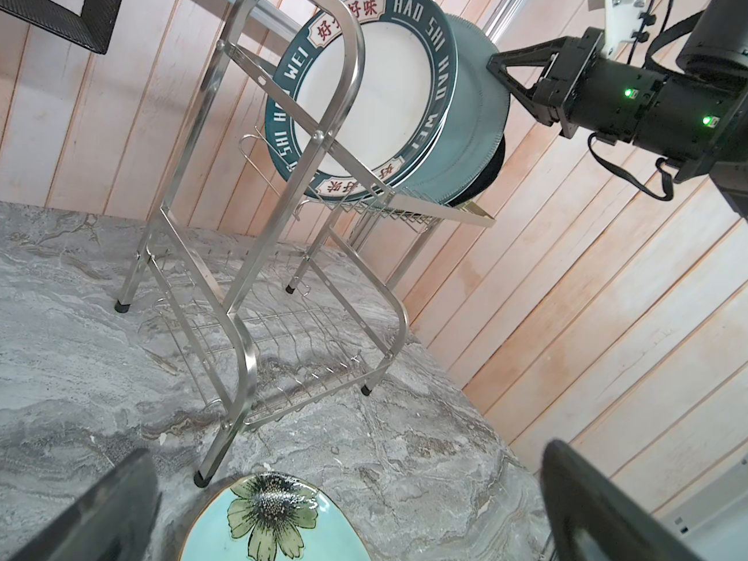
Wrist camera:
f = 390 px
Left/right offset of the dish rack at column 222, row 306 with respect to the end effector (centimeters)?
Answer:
11.6 cm left.
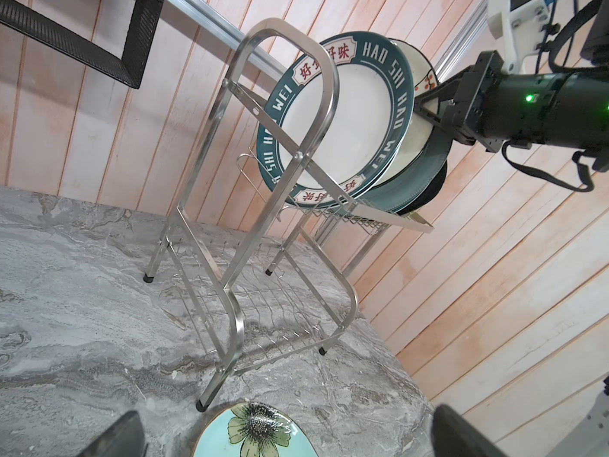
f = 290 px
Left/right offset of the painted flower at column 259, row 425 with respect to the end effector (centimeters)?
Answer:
4.0 cm left.
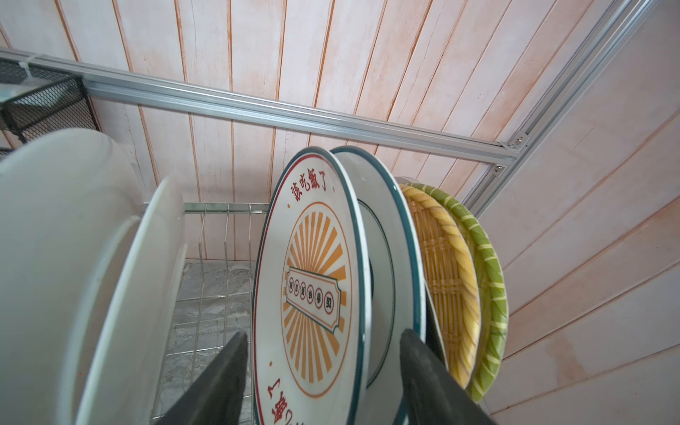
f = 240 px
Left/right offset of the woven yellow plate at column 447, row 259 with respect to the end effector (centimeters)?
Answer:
7.6 cm right.
